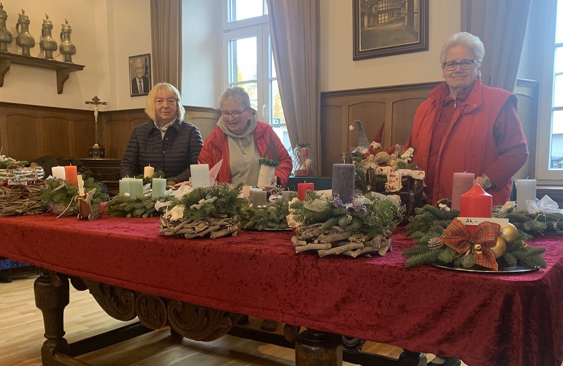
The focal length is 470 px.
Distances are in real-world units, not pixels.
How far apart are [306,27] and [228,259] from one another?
3319mm

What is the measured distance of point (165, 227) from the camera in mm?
1518

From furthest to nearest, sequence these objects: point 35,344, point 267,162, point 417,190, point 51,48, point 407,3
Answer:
point 51,48
point 407,3
point 35,344
point 267,162
point 417,190

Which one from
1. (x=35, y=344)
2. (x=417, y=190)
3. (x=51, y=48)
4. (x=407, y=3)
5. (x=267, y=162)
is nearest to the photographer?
(x=417, y=190)

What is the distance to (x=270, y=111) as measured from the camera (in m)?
4.98

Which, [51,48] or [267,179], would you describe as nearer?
[267,179]

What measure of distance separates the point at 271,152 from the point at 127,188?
2.74 feet

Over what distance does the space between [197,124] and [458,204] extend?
13.8 ft

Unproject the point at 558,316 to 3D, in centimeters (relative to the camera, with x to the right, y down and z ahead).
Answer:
(59, 29, 99)

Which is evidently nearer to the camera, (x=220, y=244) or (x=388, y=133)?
(x=220, y=244)

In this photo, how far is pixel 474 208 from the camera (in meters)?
1.06

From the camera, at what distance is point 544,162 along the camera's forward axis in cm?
344

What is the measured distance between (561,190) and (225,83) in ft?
12.0

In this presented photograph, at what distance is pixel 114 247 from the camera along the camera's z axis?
160 centimetres

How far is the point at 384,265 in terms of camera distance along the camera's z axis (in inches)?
42.4

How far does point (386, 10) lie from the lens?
3878 mm

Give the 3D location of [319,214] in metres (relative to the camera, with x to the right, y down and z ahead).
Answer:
(0.10, 0.08, 1.20)

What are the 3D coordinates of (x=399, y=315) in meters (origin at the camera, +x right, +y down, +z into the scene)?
(0.27, 0.30, 1.05)

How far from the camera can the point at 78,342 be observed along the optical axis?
2.29 meters

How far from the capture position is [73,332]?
2818mm

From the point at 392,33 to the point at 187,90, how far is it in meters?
2.40

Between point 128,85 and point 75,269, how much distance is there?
4329 millimetres

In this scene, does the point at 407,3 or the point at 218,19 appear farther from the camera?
the point at 218,19
